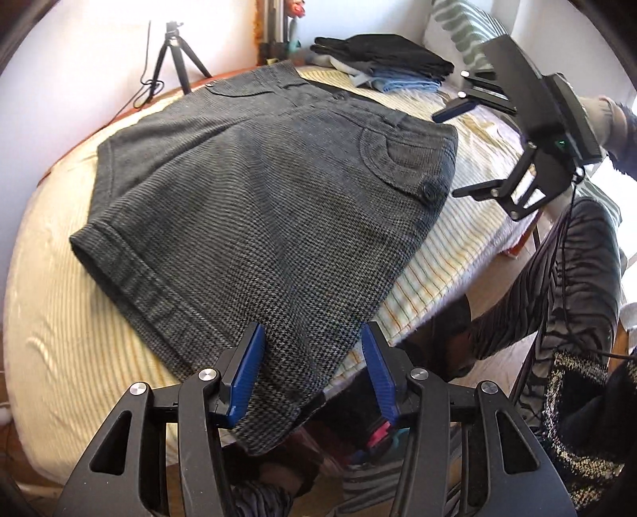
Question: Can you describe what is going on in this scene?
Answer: A dark grey garment is spread out on a bed, with a pair of black gripper jaws in front of it. A person on the right holds another black gripper device over the bed. Folded clothes and a small tripod are at the far side.

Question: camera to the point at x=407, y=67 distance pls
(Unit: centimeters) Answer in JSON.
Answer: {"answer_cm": 33.2}

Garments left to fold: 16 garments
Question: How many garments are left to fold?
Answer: 16 garments

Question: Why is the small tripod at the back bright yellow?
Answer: The small tripod at the back is black, not bright yellow.

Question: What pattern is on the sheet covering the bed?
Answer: The sheet has thin stripes in pale yellow and white.

